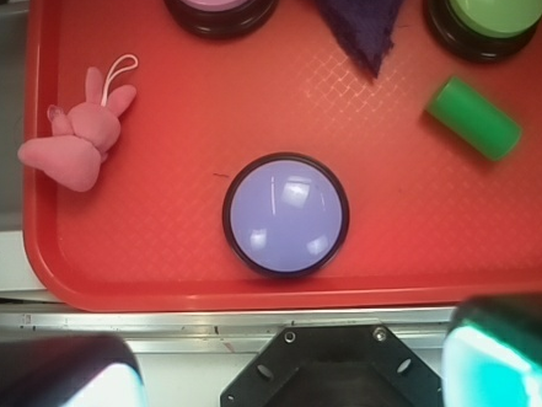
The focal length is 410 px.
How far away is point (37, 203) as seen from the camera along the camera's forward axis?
1.035ft

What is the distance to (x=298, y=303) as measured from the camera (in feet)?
0.968

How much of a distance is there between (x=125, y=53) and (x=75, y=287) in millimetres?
189

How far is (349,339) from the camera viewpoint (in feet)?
0.927

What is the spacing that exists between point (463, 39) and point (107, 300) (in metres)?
0.333

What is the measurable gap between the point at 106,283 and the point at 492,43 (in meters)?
0.345

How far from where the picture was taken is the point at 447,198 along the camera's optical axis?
0.306 meters

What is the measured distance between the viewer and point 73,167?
0.291m

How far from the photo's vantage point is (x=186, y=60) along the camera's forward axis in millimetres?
329

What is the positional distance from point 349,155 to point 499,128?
0.364 ft

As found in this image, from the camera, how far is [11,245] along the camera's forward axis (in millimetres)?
337

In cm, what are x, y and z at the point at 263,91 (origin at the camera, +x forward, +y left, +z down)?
(32.3, 0.6, -8.8)

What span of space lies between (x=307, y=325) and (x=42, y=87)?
279 millimetres

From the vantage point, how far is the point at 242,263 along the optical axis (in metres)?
0.313

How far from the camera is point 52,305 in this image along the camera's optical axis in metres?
0.326

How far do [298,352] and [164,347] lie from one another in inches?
4.13

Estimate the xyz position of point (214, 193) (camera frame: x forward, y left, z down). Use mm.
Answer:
(320, 44, -8)

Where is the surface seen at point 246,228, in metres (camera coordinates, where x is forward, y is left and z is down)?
(0.282, 0.017, 0.017)
